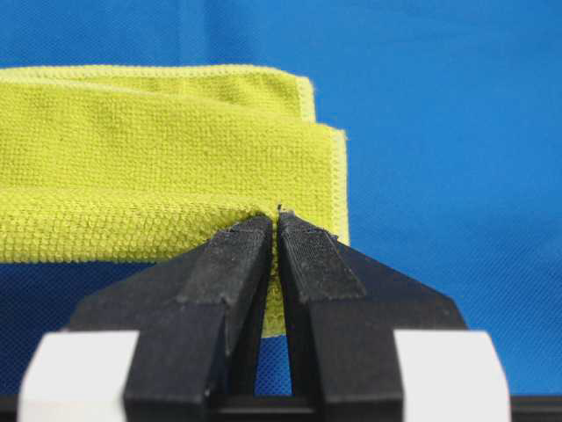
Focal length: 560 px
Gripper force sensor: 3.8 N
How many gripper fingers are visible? Two gripper fingers are visible.
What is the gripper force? 3.8 N
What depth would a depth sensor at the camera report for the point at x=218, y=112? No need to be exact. 20 cm.
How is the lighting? Bright enough to see clearly.
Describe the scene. A folded yellow cloth lies on a blue surface, extending past the left edge of the view. A black gripper with white patches reaches in from the bottom, with its fingertips close together at the cloth.
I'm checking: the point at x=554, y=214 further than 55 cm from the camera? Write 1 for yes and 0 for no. 0
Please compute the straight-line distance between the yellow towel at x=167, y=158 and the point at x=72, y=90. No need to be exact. 5 cm.
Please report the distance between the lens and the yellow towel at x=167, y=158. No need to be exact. 20 cm.
